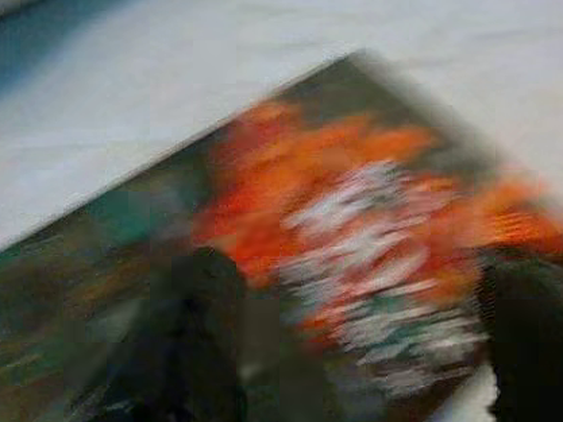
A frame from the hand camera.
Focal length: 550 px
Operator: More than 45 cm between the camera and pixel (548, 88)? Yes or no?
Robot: No
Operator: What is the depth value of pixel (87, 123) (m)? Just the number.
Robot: 0.263
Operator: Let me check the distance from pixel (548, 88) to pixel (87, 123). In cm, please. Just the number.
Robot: 22.6
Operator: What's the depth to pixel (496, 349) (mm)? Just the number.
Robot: 95
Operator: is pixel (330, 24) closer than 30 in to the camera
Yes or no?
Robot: Yes
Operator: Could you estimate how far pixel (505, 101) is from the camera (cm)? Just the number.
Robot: 26.5
